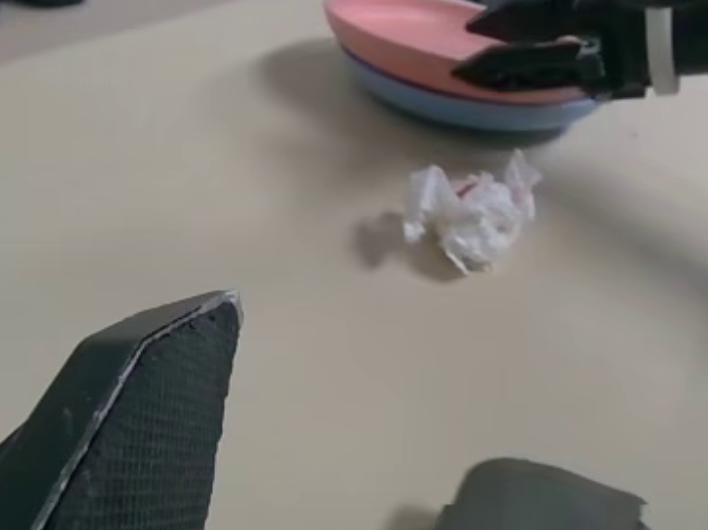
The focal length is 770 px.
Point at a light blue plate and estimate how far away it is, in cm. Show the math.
Pixel: (445, 110)
Edges: (360, 80), (572, 123)
Apparent span = sqrt((572 - 360)^2 + (123 - 80)^2) = 216 px
Real span ≈ 13.6 cm
Depth = focal length * real span / apparent span = 770 * 13.6 / 216 = 48.5 cm
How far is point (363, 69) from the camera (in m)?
0.47
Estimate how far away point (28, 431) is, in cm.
6.6
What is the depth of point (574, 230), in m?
0.40
